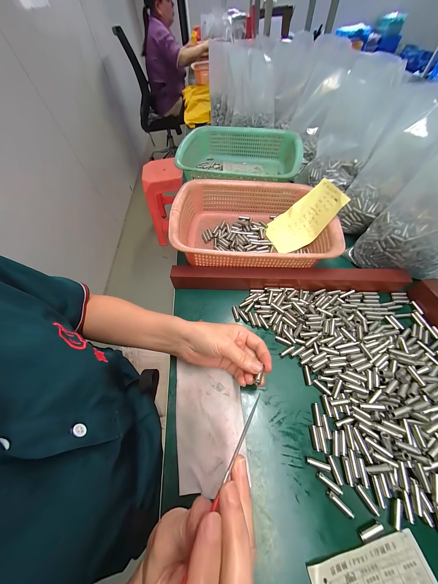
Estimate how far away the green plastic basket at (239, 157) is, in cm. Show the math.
Edge pixels: (175, 153), (303, 154)
Actual size ≈ 32.8 cm
Apparent size = sqrt((303 - 175)^2 + (154 - 153)^2) = 128 px
Focal length ≈ 190 px
Distance from the camera = focal length * actual size / apparent size = 190 * 32.8 / 128 = 48.7 cm
